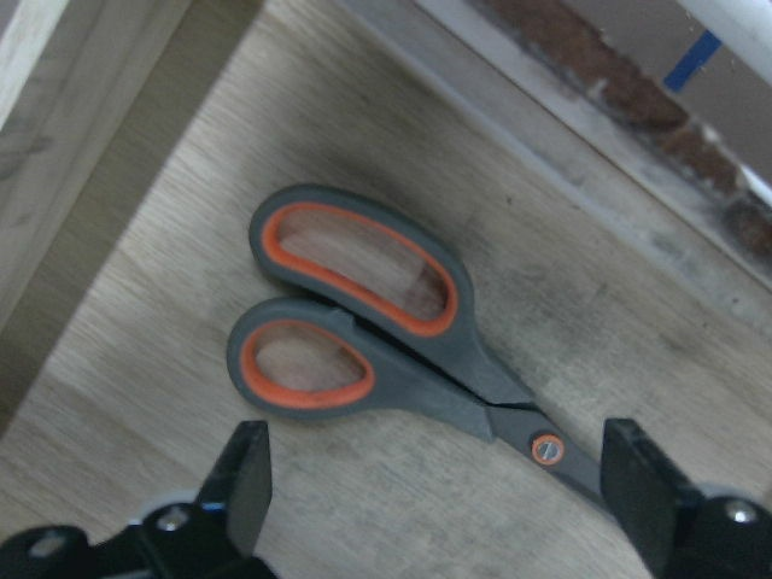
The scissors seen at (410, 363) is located 0.026 m from the end effector's fingertips.
